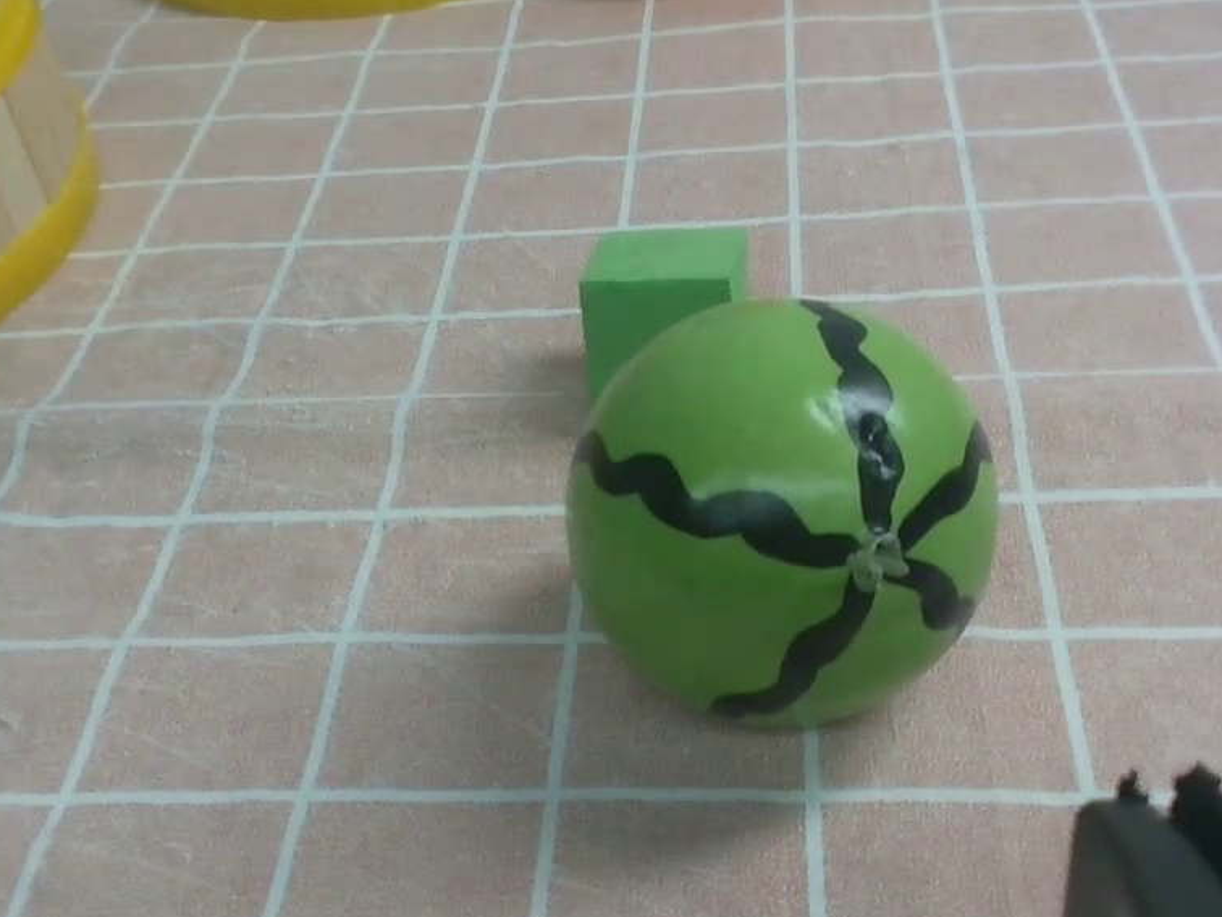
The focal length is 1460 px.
(1) Looking at this photo, what's the depth of the watermelon ball? Reply in plain English.
Solution: The z-distance from the camera to the watermelon ball is 9.1 in.
(2) Planning a pinch grasp: is the watermelon ball narrower than the 6 in finger gap?
Solution: yes
